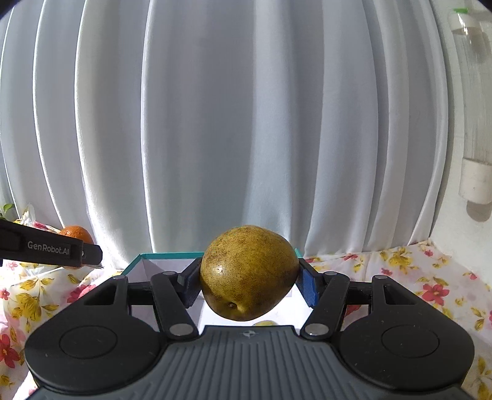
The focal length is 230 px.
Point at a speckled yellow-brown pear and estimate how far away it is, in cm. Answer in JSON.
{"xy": [249, 272], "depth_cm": 10.1}
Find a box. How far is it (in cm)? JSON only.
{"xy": [160, 255], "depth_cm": 37.8}
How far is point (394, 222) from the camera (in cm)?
48.5
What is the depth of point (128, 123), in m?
0.382
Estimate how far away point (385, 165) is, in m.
0.421
